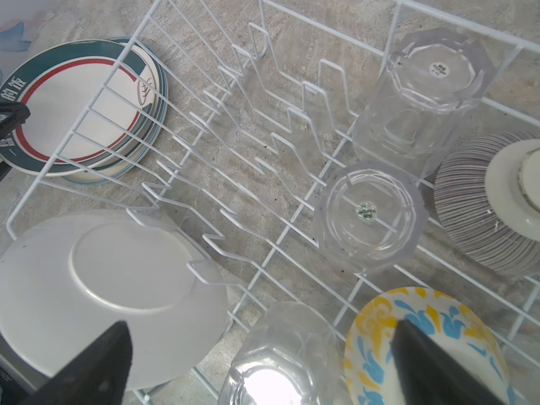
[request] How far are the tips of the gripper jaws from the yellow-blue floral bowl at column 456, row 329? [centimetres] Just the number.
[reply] 17.4
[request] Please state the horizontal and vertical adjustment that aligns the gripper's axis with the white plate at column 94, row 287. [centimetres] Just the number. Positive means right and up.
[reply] [-11.5, -6.2]
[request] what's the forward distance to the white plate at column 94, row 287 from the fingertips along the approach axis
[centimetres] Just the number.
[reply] 8.0
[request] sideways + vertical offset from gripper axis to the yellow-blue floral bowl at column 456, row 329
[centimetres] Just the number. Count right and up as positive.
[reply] [+13.7, -8.6]
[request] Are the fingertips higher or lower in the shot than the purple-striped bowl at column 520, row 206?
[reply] lower
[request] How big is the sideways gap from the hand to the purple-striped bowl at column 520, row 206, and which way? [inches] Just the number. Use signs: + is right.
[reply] +7.0
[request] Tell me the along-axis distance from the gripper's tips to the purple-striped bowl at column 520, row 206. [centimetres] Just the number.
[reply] 9.7
